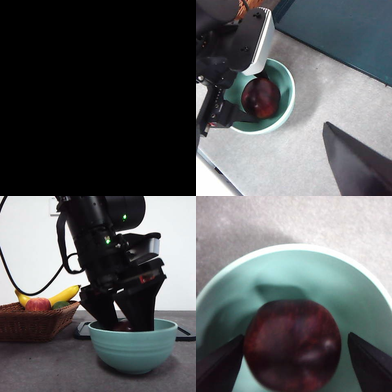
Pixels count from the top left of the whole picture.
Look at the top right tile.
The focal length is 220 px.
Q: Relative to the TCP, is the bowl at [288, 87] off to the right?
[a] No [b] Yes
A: b
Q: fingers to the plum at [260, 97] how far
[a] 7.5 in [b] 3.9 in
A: a
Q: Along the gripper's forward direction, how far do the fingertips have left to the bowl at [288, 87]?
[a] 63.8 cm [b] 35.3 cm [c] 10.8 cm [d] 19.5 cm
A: d
